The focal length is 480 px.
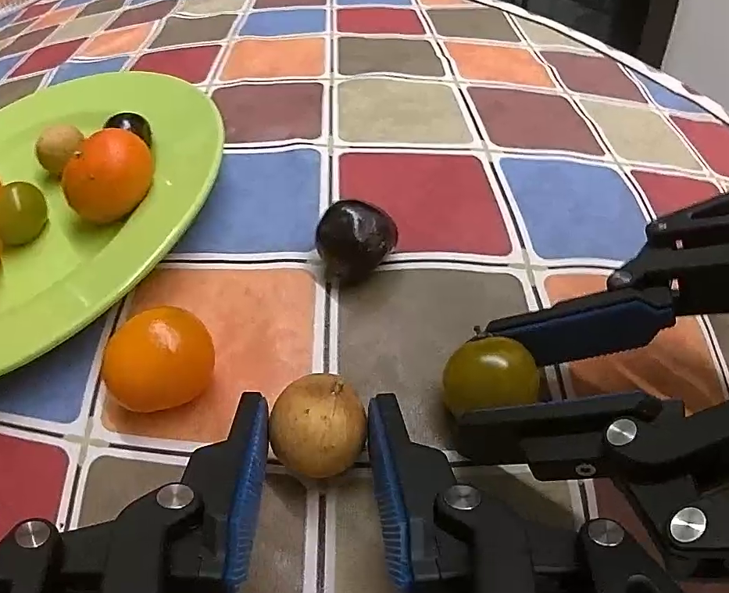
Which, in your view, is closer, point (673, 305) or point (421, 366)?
point (673, 305)

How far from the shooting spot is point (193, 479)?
85 mm

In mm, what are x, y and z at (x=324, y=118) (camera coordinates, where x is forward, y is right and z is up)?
(240, -20, 93)

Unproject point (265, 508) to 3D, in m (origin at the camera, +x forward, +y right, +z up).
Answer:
(0.122, -0.026, -0.059)

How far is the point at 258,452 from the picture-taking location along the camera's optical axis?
100 mm

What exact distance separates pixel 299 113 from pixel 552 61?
20.0 centimetres

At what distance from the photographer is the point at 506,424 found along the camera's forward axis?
0.112m

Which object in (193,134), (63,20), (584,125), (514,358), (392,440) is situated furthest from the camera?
(63,20)

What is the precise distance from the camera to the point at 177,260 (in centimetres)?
17.7

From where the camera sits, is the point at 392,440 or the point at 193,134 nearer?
the point at 392,440

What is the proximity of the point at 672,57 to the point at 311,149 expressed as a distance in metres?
1.067

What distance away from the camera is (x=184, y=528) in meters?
0.071

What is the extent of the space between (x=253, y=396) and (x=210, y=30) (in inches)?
13.33

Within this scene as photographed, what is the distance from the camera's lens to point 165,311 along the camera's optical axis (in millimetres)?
133

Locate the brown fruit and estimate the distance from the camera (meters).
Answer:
[319,425], 0.112 meters

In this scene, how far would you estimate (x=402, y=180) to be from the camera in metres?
0.209

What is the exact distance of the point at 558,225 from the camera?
0.194 metres

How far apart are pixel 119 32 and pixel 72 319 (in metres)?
0.358
